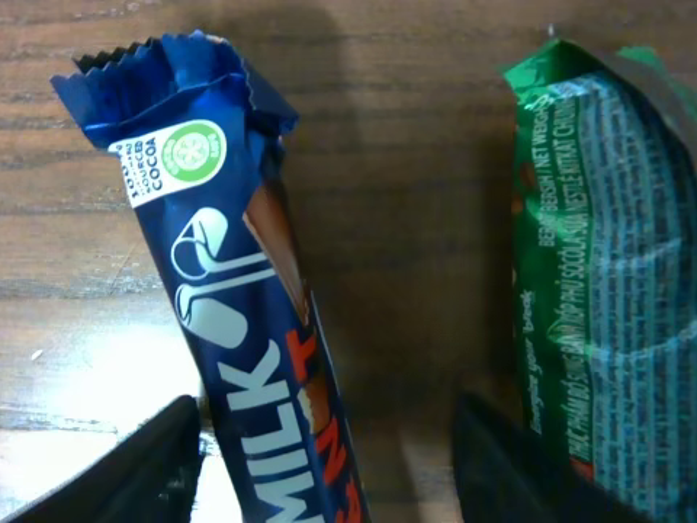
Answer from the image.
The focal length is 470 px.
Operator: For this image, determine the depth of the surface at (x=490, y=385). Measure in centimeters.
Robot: 9.8cm
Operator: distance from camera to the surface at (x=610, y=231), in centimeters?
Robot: 6.9cm
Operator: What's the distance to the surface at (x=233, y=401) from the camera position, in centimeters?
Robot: 7.0cm
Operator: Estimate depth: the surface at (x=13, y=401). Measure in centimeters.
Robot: 10.0cm
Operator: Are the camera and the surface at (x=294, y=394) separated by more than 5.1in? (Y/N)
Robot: N
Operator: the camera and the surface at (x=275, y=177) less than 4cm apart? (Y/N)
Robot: N
